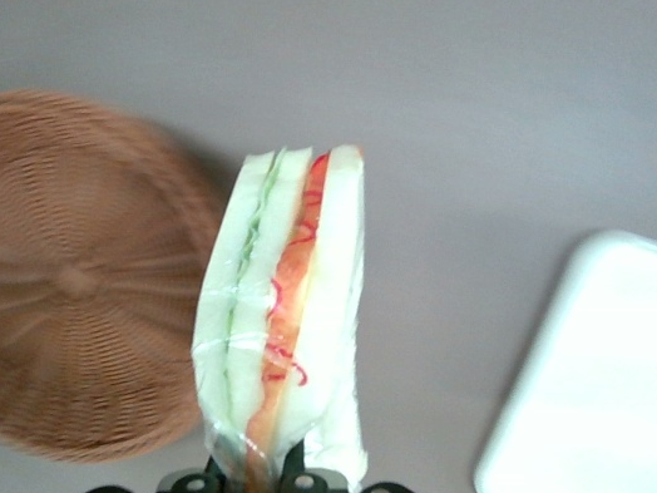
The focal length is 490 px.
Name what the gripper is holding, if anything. a wrapped sandwich
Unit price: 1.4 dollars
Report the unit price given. The unit price is 1.4 dollars.
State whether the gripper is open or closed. The gripper is closed around an object.
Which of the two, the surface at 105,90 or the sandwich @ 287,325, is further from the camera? Depth comparison of the surface at 105,90 and the sandwich @ 287,325: the farther is the surface at 105,90.
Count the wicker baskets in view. There is one wicker basket.
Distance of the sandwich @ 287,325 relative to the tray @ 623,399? A string stretched from the tray @ 623,399 to the sandwich @ 287,325 would measure 38 centimeters.
